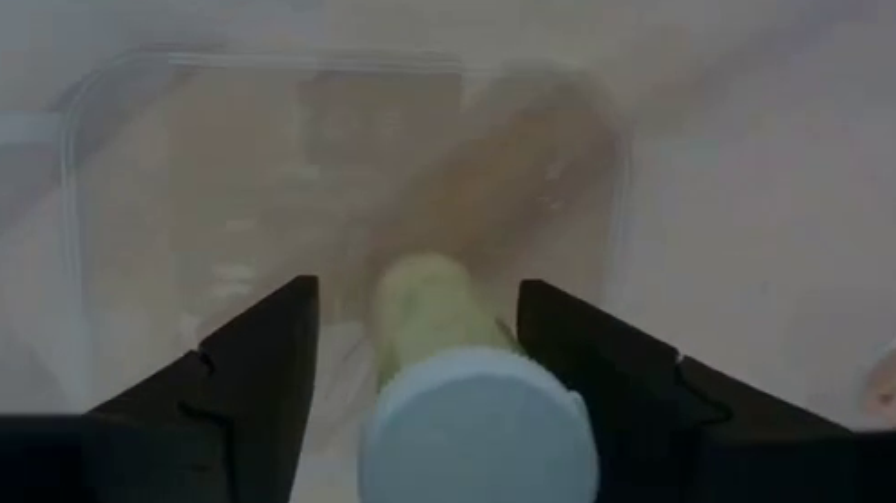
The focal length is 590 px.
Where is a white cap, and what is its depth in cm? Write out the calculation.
Position in the image: (476, 449)
Opposite edges: (362, 438), (592, 438)
Apparent span = 592 − 362 = 230 px
Actual span ≈ 2.6 cm
Distance = focal length × actual span / apparent span = 590 × 2.6 / 230 = 6.7 cm
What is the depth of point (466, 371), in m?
0.066
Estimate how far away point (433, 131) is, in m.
0.128
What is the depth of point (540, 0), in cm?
12.3
